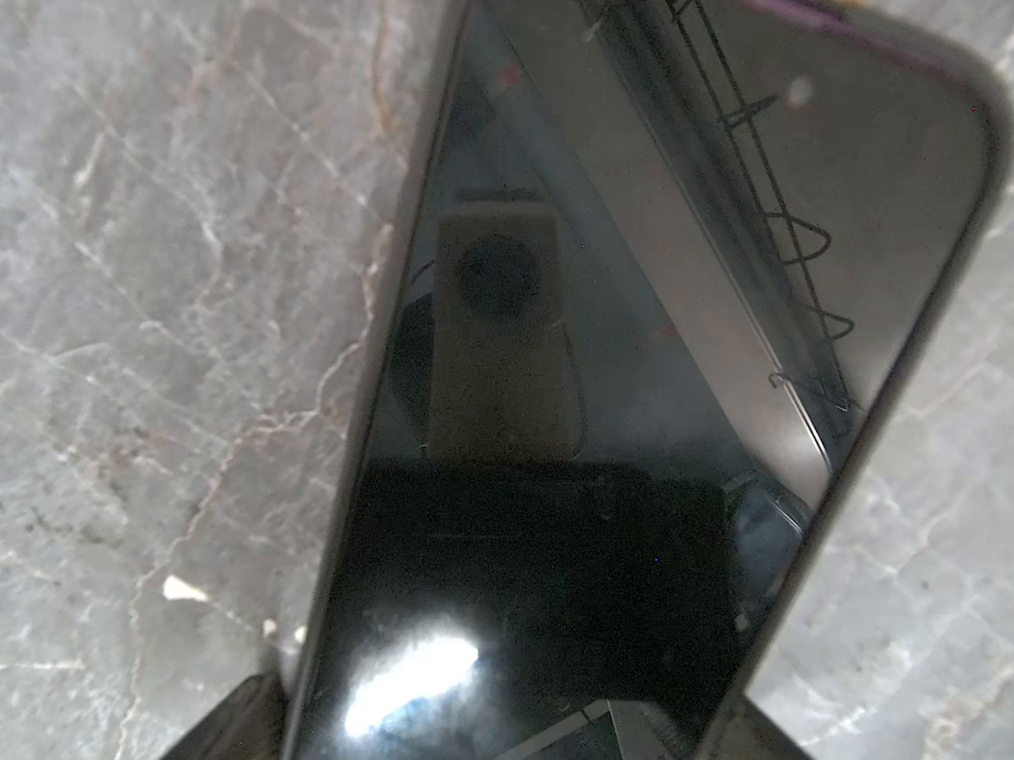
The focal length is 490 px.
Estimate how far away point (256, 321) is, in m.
0.078
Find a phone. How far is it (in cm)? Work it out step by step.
Position in the image: (628, 448)
Edges: (365, 378), (840, 496)
Span in pixels = sqrt((840 - 365)^2 + (496 - 378)^2) = 489 px
Real span ≈ 8.4 cm
Distance = focal length * real span / span in pixels = 490 * 8.4 / 489 = 8.4 cm
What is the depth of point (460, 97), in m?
0.071
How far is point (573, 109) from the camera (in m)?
0.071
